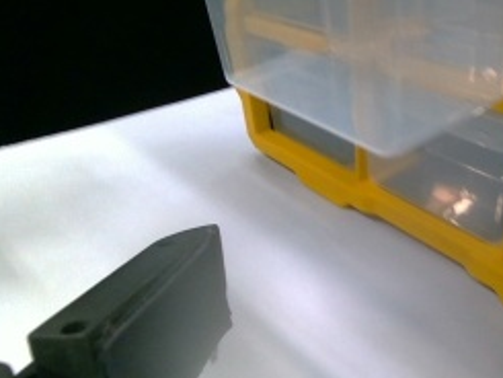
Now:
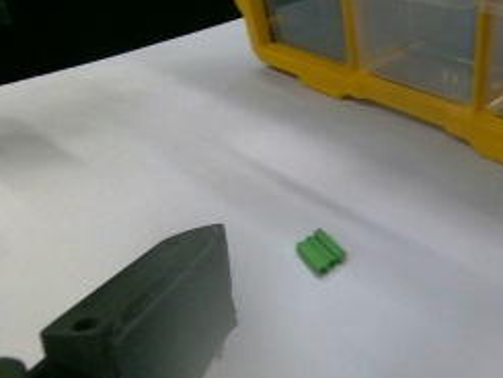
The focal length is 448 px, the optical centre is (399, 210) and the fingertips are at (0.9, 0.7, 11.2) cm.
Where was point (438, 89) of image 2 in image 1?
[461, 221]
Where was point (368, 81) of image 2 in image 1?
[377, 196]
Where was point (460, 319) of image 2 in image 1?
out of view
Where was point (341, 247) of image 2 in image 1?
out of view
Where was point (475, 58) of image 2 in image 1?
out of view
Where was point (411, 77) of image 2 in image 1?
[429, 200]
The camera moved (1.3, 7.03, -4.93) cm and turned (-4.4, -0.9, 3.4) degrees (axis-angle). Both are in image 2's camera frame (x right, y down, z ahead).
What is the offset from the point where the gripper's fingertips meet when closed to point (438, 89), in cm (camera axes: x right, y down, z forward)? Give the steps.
Same point in image 1: (461, 221)
Lens distortion: small
Without the rotation = (461, 221) rotated by (4.4, 0.9, -3.4) degrees = (468, 183)
Shift in y = 183 − 89 = 94 px
Pixels from centre = 183 − 210 = -27 px
Depth = (focal length × move down − pixels from centre × move ahead) ÷ shift = (448 × 7.03 − (-27) × (-4.93)) ÷ 94 = (3149.44 − 133.11) ÷ 94 = 3016.33 ÷ 94 = 32.1 cm
Right of the camera = (x − centre x) × depth ÷ focal length = (438 − 399) × 32.1 ÷ 448 = 2.8 cm
Down from the camera = (y − centre y) × depth ÷ focal length = (89 − 210) × 32.1 ÷ 448 = -8.7 cm
From the fingertips = (right, down, depth) − fingertips = (2.8, -8.7, 32.1) − (0.9, 0.7, 11.2) = (1.9, -9.4, 20.9) cm
Between the fingers? no
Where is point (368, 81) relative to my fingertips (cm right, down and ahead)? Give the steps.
Same point in image 1: (377, 196)
Lens distortion: small
Without the rotation = (377, 196) rotated by (4.4, 0.9, -3.4) degrees = (382, 163)
Shift in y = 163 − 81 = 82 px
Pixels from centre = 163 − 210 = -47 px
Depth = (focal length × move down − pixels from centre × move ahead) ÷ shift = (448 × 7.03 − (-47) × (-4.93)) ÷ 82 = (3149.44 − 231.71) ÷ 82 = 2917.73 ÷ 82 = 35.6 cm
Right of the camera = (x − centre x) × depth ÷ focal length = (368 − 399) × 35.6 ÷ 448 = -2.5 cm
Down from the camera = (y − centre y) × depth ÷ focal length = (81 − 210) × 35.6 ÷ 448 = -10.3 cm
From the fingertips = (right, down, depth) − fingertips = (-2.5, -10.3, 35.6) − (0.9, 0.7, 11.2) = (-3.4, -11.0, 24.4) cm
Between the fingers? no
